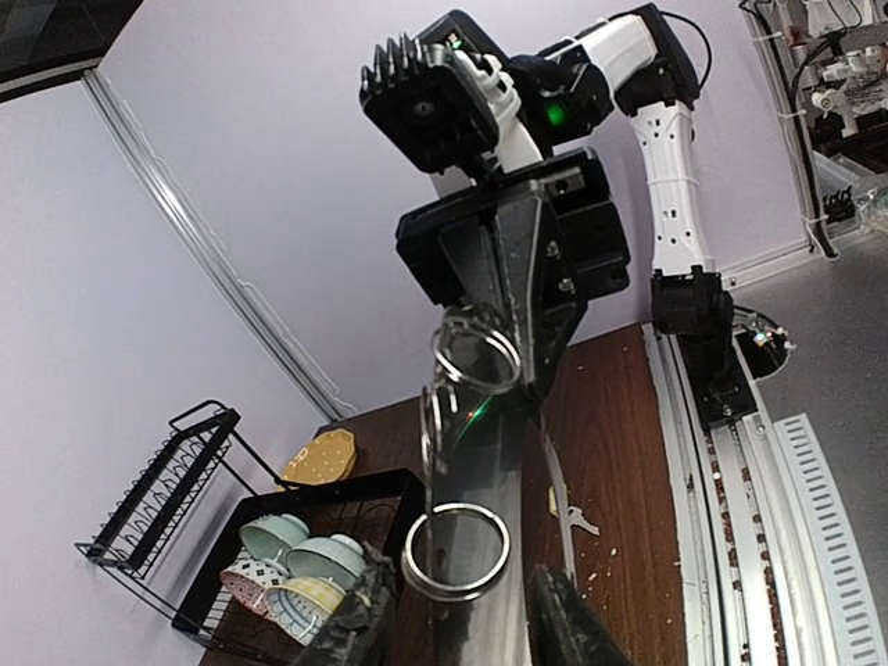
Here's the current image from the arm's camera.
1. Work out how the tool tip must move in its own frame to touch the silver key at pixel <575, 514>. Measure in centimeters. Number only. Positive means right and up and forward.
+12.4, -28.5, +30.0
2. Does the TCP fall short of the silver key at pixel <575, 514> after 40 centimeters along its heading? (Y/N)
N.
